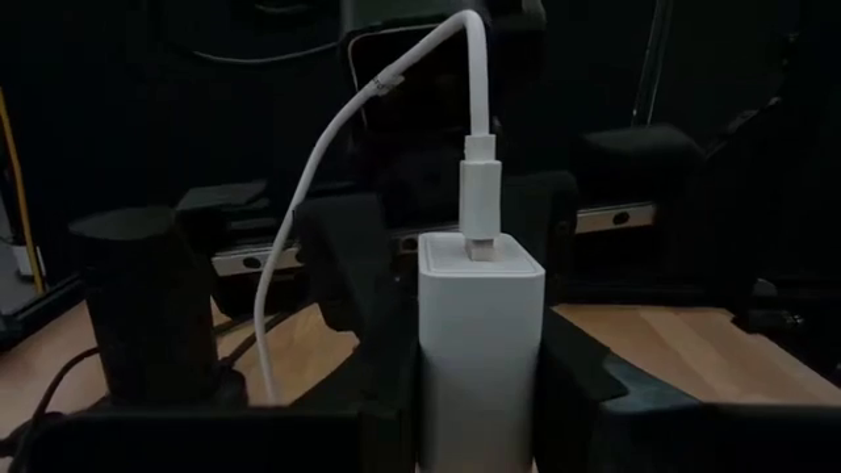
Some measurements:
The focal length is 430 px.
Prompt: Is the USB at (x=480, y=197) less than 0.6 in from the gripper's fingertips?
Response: no

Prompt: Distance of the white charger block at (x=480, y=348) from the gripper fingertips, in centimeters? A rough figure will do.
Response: About 3 cm straight-line.

